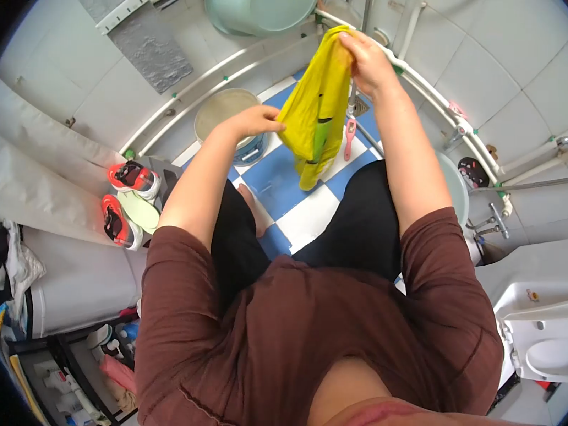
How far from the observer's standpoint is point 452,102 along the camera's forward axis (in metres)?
0.47

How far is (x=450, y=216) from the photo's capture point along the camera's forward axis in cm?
26.3

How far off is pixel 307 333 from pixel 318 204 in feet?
2.17

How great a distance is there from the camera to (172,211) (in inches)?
11.43

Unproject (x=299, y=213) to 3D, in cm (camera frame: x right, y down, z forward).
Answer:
(5.9, 0.3, 84.3)

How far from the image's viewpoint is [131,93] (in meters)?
0.62

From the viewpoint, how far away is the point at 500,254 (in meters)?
0.51

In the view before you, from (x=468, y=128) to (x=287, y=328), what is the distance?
0.72 meters

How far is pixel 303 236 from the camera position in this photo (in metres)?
0.84

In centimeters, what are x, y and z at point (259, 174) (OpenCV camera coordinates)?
(-10.7, -16.9, 94.7)

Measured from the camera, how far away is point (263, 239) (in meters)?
0.85

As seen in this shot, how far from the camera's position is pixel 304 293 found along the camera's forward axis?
285 mm

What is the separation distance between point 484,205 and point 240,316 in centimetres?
87.2

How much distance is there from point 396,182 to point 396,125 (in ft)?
0.30

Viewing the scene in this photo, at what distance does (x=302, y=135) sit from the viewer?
1.449 feet

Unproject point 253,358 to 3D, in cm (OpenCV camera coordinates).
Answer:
(-3.5, 15.4, 19.4)
